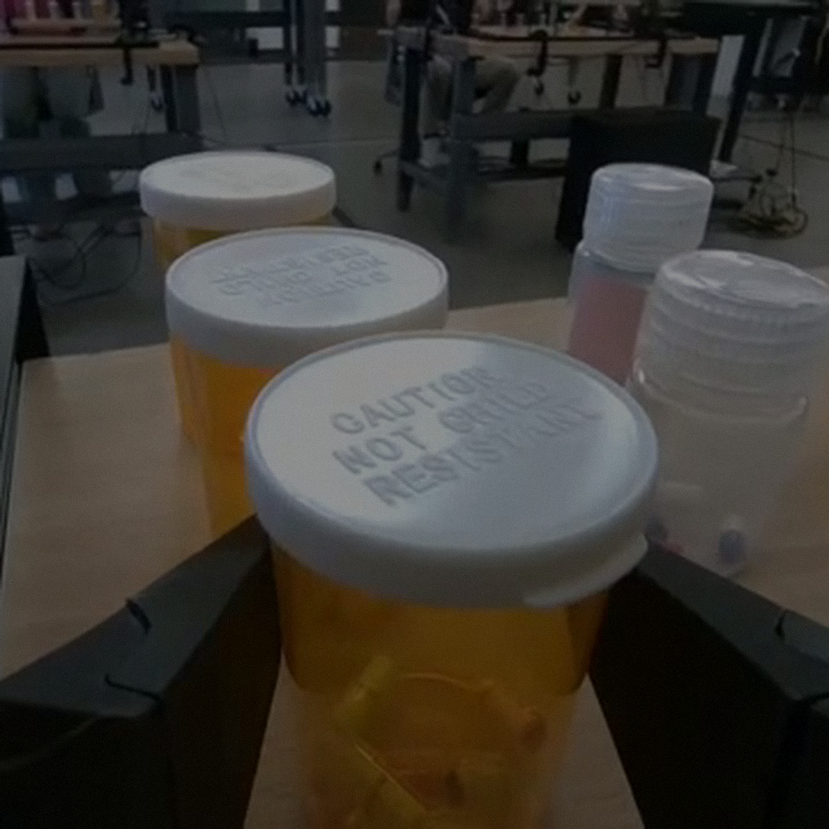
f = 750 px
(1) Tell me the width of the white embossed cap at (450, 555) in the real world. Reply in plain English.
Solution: A gripper closing on the white embossed cap at (450, 555) needs an opening of about 0.043 meters.
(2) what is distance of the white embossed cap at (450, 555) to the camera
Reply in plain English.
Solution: The z-distance from the camera to the white embossed cap at (450, 555) is 0.070 meters.
